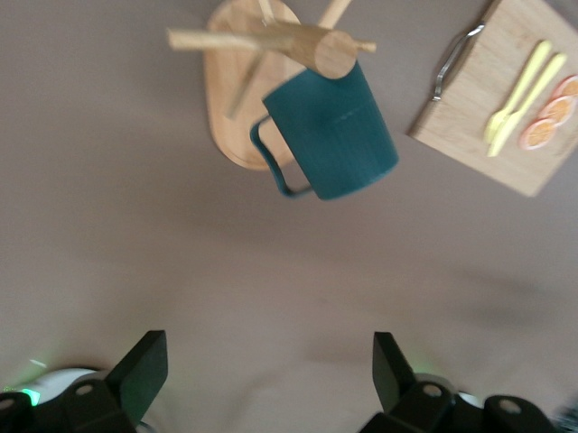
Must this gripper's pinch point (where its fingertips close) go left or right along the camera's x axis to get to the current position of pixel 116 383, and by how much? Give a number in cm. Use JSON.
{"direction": "left", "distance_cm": 4.8}

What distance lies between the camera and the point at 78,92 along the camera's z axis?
41.6 centimetres

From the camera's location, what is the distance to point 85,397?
103mm

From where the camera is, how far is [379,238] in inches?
26.09

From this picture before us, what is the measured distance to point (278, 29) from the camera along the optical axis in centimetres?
24.1

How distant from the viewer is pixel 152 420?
0.771 metres

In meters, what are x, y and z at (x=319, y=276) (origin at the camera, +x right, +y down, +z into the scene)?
(0.052, 0.108, 0.673)

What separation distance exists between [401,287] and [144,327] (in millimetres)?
519

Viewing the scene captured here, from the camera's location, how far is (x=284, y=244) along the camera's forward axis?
613 mm

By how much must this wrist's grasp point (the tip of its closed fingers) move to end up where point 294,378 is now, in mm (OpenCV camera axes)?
(17, 312, 660)

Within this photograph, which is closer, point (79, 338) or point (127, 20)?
point (127, 20)

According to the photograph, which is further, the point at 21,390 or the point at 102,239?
the point at 21,390

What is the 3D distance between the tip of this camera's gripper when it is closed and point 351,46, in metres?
0.163

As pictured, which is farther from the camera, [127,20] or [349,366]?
[349,366]

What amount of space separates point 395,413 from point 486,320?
96.8 centimetres

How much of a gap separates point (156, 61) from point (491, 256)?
75.7 cm

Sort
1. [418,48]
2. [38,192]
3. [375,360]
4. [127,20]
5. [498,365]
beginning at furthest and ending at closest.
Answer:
[498,365], [418,48], [38,192], [127,20], [375,360]

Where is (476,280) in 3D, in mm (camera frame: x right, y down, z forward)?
(429, 141, 809)

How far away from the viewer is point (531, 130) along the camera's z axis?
1.958 ft

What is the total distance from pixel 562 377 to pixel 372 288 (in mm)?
1010

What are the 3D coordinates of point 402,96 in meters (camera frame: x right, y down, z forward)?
(0.166, -0.187, 0.525)

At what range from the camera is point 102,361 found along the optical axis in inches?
25.46

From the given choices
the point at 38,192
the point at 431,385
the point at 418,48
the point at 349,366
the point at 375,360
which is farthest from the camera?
the point at 349,366

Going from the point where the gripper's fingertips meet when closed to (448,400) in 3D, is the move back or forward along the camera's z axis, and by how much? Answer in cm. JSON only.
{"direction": "back", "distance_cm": 6.4}

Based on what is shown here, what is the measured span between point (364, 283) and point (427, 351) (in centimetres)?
35.5

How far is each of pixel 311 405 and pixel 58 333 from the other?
617 mm

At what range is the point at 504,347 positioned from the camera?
1.007 meters
